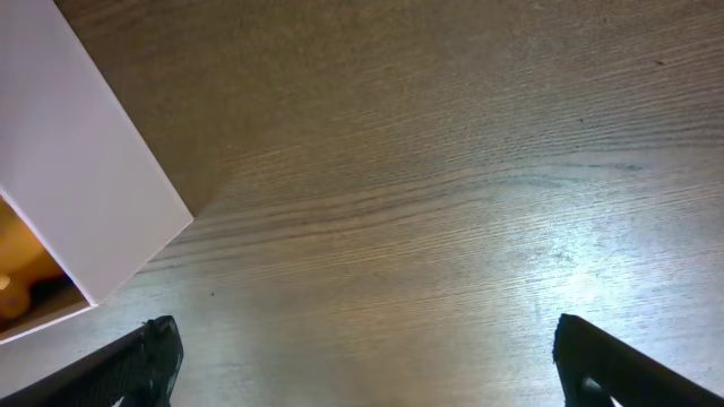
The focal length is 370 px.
Question: From where the camera is, is the spot at pixel (181, 322) the more distant one compared to the spot at pixel (655, 197)?
Answer: yes

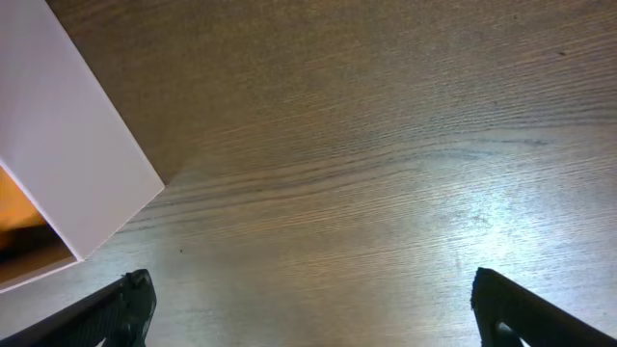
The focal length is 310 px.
Question: From where the camera is, is the spot at pixel (482, 86) the more distant one compared to the spot at pixel (530, 296)?
Answer: yes

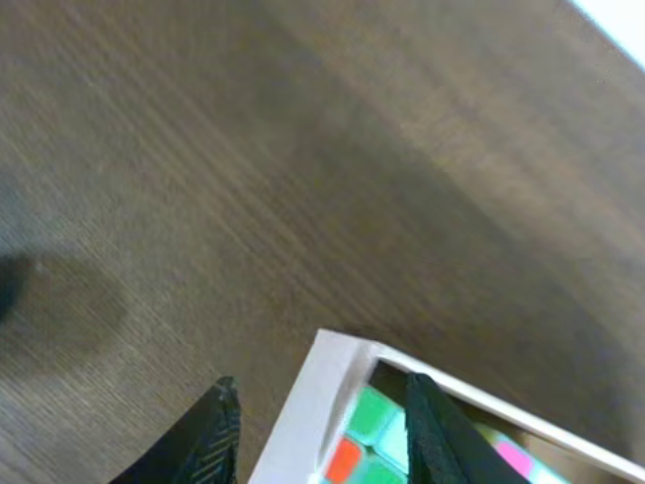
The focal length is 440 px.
Question: From where the camera is, is the spot at pixel (159, 405) the more distant one compared to the spot at pixel (432, 187)?
Answer: no

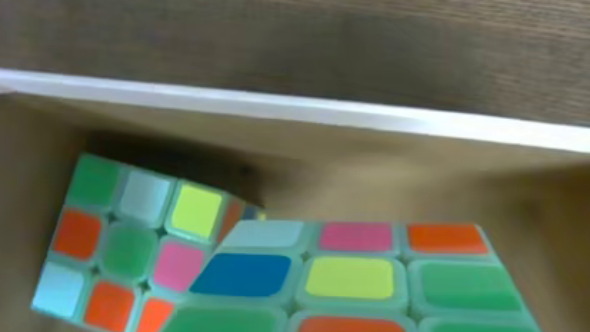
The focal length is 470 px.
Question: From where the camera is, is the spot at pixel (62, 123) the more distant one compared to the spot at pixel (357, 98)?
Answer: no

